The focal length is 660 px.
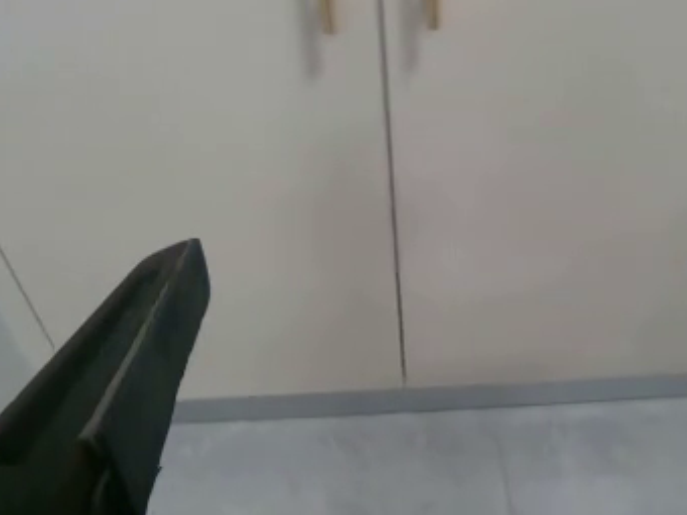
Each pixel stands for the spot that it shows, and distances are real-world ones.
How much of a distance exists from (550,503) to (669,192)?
399 mm

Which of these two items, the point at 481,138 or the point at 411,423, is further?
the point at 411,423

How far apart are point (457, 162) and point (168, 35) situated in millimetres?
271

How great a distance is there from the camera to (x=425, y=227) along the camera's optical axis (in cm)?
65.9

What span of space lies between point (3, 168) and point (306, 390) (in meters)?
0.399

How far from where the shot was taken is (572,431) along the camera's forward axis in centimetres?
84.0

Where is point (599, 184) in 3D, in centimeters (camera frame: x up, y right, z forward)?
(7.0, 24.7, 62.1)

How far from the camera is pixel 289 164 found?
2.046ft

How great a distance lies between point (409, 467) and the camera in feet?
2.728

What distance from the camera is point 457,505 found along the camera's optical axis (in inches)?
30.71

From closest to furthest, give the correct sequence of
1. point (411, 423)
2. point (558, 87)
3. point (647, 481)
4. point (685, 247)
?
point (558, 87) < point (685, 247) < point (647, 481) < point (411, 423)

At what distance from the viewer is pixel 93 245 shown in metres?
0.682

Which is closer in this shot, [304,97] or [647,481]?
[304,97]

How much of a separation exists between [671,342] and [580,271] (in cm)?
17.0

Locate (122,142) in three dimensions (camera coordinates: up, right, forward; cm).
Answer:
(10.2, -19.8, 61.6)

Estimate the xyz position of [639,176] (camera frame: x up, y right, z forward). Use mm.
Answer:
(78, 285, 614)

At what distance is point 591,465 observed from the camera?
79.6 cm

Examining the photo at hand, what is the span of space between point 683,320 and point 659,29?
34.7 cm

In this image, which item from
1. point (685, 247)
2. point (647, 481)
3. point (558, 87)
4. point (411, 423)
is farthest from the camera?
point (411, 423)

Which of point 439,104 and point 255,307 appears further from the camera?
point 255,307

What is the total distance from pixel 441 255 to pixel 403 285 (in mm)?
56

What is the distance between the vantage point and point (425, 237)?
0.666 metres

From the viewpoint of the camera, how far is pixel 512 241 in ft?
2.184
